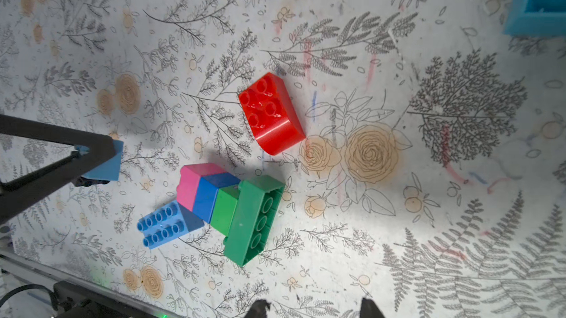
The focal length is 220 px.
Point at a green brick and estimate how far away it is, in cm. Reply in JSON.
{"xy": [228, 193], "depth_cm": 17.1}
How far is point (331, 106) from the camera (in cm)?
16.4
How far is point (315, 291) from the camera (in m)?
0.19
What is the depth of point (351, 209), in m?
0.17
